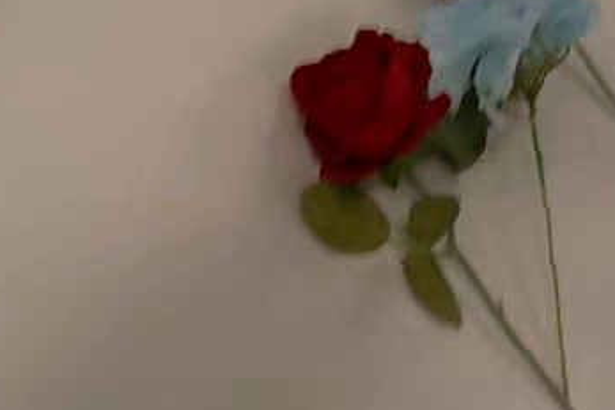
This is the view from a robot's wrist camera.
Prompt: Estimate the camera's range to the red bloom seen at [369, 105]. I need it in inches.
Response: Roughly 14.8 in

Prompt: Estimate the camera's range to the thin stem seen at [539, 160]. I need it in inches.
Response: Roughly 21.3 in

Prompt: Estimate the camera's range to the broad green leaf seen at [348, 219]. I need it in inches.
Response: Roughly 16.4 in

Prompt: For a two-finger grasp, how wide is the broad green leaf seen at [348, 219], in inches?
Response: Roughly 2.2 in

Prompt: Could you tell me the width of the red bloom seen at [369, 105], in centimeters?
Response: Roughly 8.1 cm

